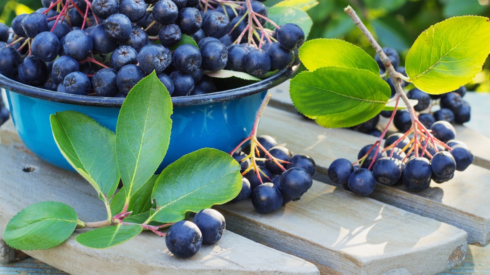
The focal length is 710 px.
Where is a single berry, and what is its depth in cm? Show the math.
Pixel: (183, 239)
Edge pixels: (180, 221), (187, 257)
Span in the image = sqrt((187 - 180)**2 + (257 - 221)**2) = 37 px
Real span ~ 1.2 cm
Depth = focal length * real span / span in the image = 710 * 1.2 / 37 = 23.0 cm
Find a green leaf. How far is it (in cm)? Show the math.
Pixel: (143, 132)
Edge pixels: (127, 200), (154, 71)
Span in the image = sqrt((154 - 127)**2 + (200 - 71)**2) = 132 px
Real span ~ 4.6 cm
Depth = focal length * real span / span in the image = 710 * 4.6 / 132 = 24.7 cm
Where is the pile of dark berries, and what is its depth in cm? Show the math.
Pixel: (404, 163)
Edge pixels: (330, 177), (469, 150)
Span in the image = sqrt((469 - 330)**2 + (177 - 150)**2) = 142 px
Real span ~ 5.7 cm
Depth = focal length * real span / span in the image = 710 * 5.7 / 142 = 28.5 cm
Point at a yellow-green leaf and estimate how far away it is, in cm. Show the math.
Pixel: (335, 55)
Edge pixels: (299, 50), (376, 63)
Span in the image = sqrt((376 - 299)**2 + (63 - 50)**2) = 78 px
Real span ~ 3.2 cm
Depth = focal length * real span / span in the image = 710 * 3.2 / 78 = 29.1 cm
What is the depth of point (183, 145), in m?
0.273
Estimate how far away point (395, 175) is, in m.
0.282
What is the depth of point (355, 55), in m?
0.286
